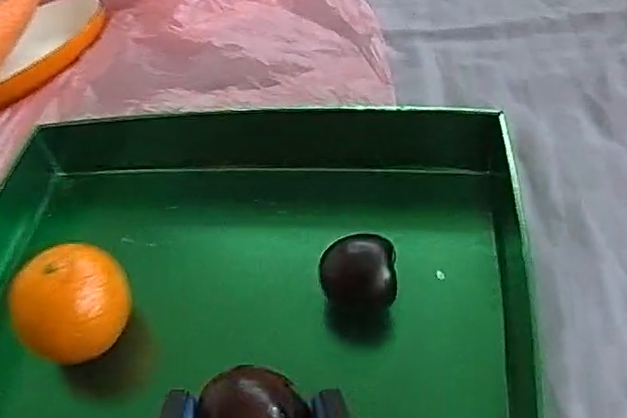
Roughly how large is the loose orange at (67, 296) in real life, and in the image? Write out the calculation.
Actual span ≈ 4.3 cm
Endpoints: (55, 245), (84, 363)
Span in pixels = √((84 − 55)² + (363 − 245)²) = 122 px
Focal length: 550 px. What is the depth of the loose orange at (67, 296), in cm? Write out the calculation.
Distance from the camera = focal length × actual span / span in pixels = 550 × 4.3 / 122 = 19.4 cm
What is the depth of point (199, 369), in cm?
19.1
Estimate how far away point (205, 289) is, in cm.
21.2
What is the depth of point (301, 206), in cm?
23.0
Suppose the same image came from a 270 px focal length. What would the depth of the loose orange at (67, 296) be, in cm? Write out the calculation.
Distance from the camera = focal length × actual span / span in pixels = 270 × 4.3 / 122 = 9.5 cm
